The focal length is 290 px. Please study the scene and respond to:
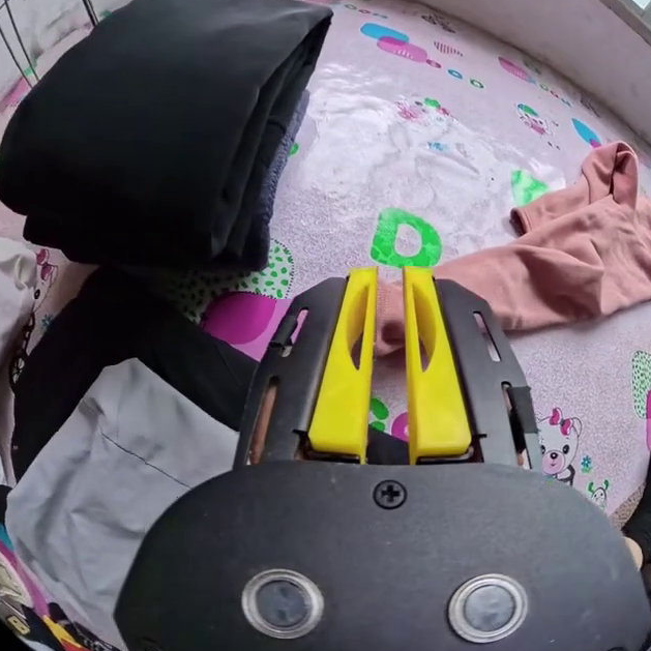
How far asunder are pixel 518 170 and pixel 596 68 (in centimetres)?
112.2

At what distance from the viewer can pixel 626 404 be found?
0.321m

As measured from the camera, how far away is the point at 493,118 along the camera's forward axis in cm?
46.7

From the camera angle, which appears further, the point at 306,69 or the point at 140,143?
the point at 306,69

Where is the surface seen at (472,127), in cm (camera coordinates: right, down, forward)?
(29.0, -39.7, 44.4)

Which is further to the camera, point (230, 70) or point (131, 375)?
point (131, 375)

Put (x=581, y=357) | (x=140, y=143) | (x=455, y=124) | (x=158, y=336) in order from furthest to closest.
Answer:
(x=455, y=124) → (x=581, y=357) → (x=158, y=336) → (x=140, y=143)

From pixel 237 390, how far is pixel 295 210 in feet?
0.753

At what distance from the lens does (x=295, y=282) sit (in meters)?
0.330

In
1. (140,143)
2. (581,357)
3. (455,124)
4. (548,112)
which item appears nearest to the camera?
(140,143)

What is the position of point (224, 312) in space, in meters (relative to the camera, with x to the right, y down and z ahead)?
(-0.112, -0.012, 0.314)

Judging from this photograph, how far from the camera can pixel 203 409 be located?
0.233 metres

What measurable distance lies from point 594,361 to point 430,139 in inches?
18.89

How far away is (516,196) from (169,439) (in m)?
0.592

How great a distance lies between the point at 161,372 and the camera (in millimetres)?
234

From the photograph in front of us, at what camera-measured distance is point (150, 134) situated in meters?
0.130

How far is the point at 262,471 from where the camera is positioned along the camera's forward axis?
6.0 centimetres

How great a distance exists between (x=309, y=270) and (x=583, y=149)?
2.872 ft

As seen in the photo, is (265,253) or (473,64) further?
(473,64)

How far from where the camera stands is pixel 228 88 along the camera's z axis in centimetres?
14.0

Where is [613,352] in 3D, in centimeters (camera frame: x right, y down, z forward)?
(48.6, 7.3, 34.2)

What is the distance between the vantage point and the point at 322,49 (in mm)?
464

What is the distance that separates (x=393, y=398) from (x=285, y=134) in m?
0.296
